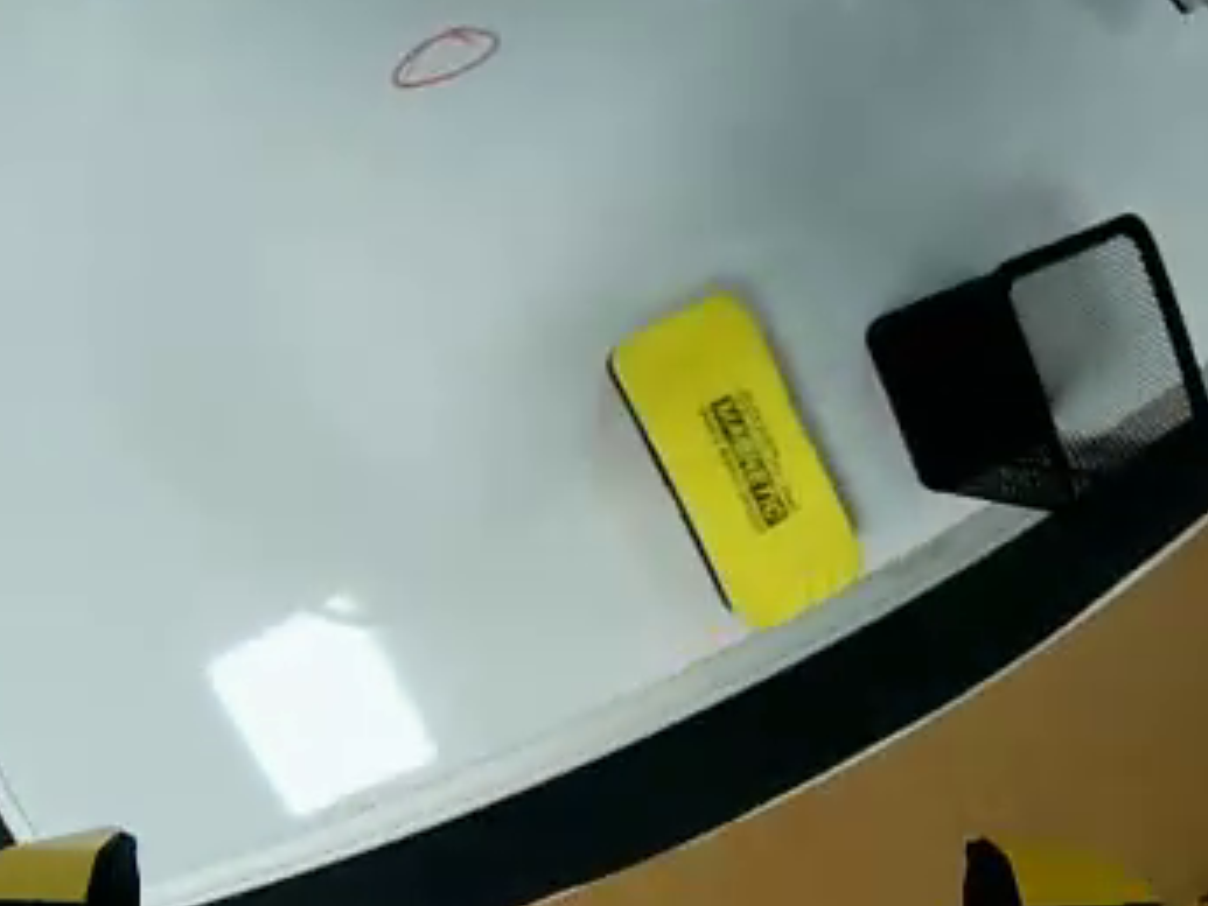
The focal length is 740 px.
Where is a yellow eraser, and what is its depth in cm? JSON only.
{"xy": [702, 383], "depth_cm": 23.5}
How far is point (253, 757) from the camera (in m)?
0.275
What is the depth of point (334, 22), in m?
0.242
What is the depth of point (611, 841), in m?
0.286
